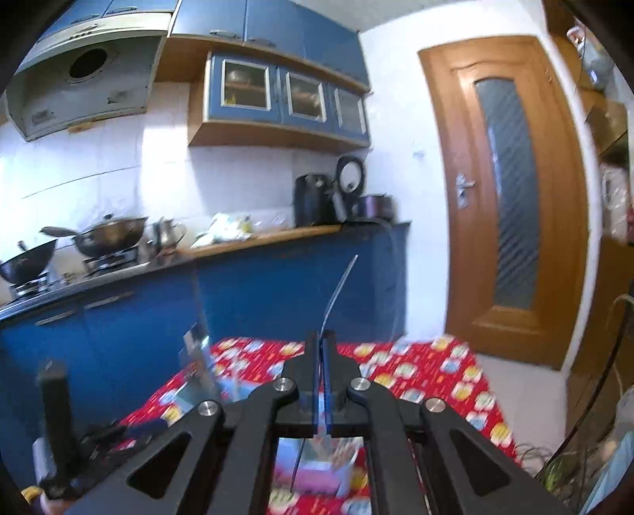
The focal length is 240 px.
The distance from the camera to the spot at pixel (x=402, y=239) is 143.0 cm.
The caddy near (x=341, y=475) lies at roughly 16.9 cm from the camera.
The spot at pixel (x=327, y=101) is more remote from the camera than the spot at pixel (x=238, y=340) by 59.5 cm.
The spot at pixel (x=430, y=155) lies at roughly 119.9 cm from the camera.
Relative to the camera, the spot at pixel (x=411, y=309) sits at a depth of 154.8 cm.
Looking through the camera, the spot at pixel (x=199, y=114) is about 79.5 cm away.
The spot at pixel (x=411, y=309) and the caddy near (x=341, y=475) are 151.0 cm apart.
